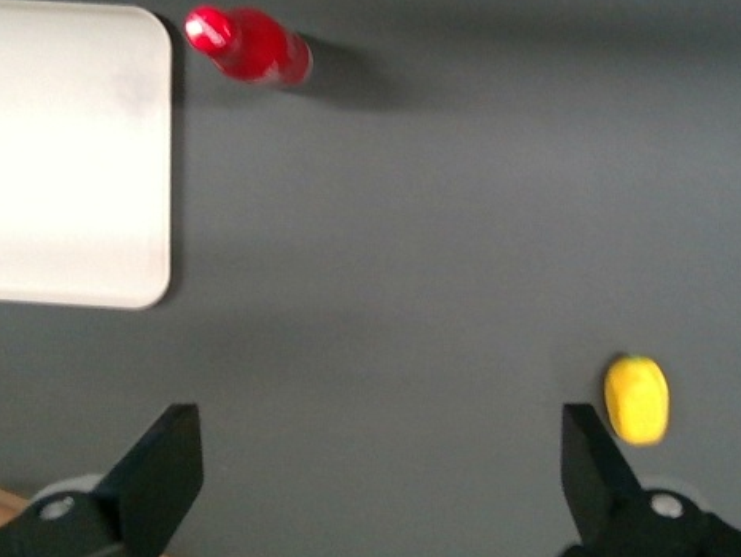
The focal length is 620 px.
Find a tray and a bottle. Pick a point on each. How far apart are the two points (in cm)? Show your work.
Tray: pixel (24, 150), depth ≈ 54.8 cm
Bottle: pixel (248, 43), depth ≈ 39.2 cm
Gap in the image plane ≈ 25.1 cm
Depth gap = 54.8 − 39.2 = 15.6 cm
Straight-line distance = √(gap in the image plane² + depth gap²) = √(25.1² + 15.6²) = 29.6 cm
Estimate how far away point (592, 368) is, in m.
0.579
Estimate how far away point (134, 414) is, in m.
0.582
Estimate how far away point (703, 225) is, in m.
0.561
